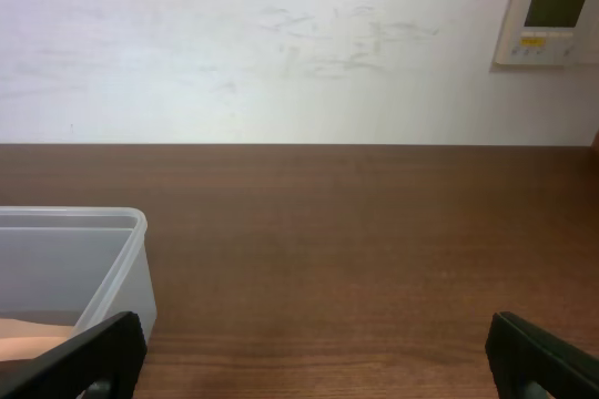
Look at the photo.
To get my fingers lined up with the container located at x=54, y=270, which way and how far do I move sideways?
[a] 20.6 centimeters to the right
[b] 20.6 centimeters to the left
b
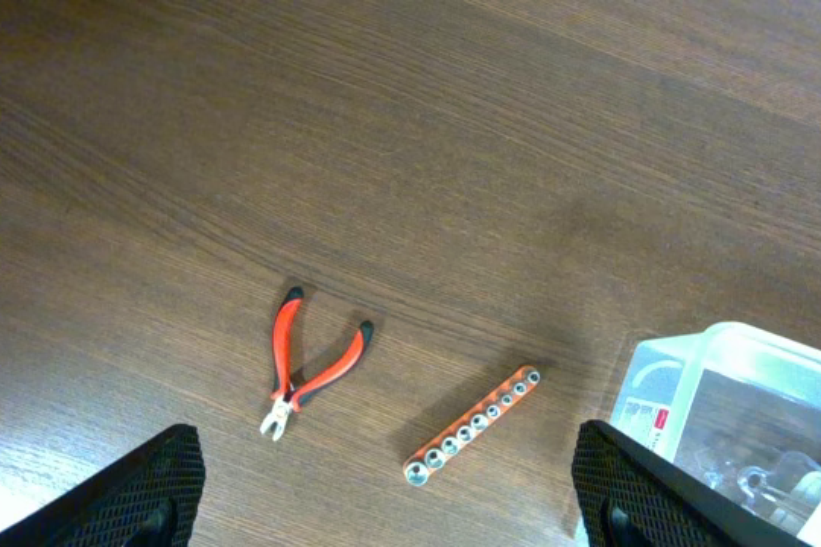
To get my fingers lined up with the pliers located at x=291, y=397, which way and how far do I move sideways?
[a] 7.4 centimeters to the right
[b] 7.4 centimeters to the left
b
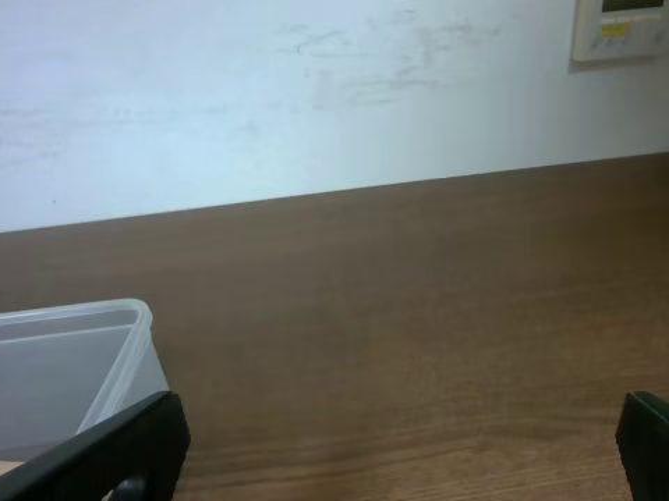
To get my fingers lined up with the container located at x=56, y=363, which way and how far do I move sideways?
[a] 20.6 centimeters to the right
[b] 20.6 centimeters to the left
b
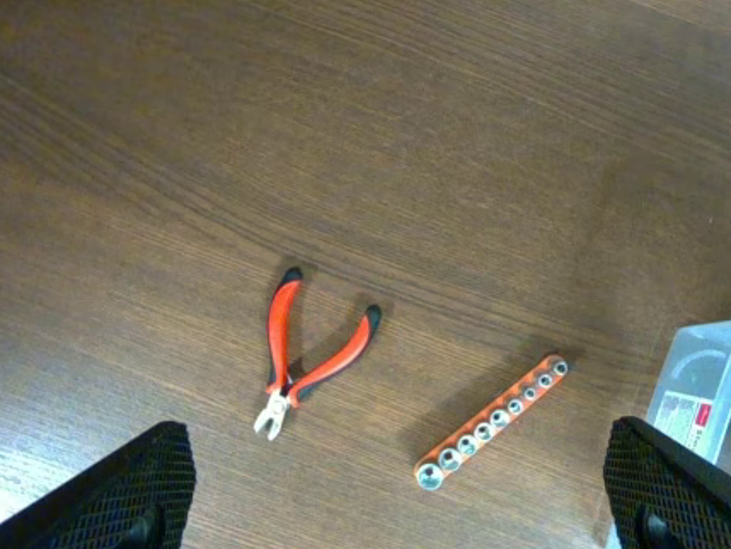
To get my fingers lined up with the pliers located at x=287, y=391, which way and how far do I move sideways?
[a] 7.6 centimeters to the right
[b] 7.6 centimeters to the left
b
